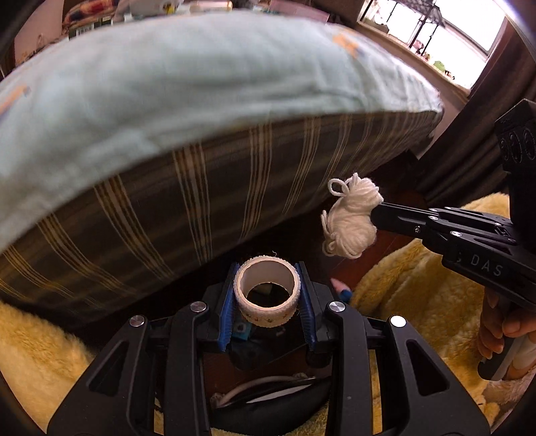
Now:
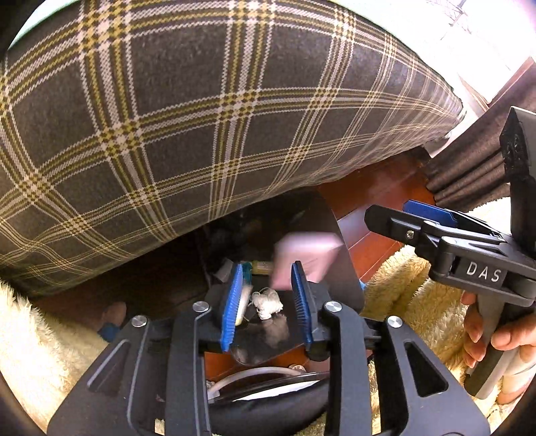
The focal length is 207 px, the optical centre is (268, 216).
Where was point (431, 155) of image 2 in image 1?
[417, 157]
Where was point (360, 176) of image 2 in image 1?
hidden
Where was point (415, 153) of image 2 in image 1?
[403, 157]
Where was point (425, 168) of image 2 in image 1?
[413, 170]
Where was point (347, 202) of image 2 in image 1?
hidden
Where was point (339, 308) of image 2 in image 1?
on the gripper
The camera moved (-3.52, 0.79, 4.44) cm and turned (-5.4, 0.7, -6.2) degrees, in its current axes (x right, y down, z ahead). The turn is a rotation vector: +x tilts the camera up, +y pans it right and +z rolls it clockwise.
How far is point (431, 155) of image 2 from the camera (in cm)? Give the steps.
Match in image 1: (417, 157)
Lens distortion: too large to triangulate
Depth by eye ~ 93.3 cm
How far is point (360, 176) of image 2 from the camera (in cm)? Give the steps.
Match in image 1: hidden, so can't triangulate
Depth by eye ~ 72.3 cm
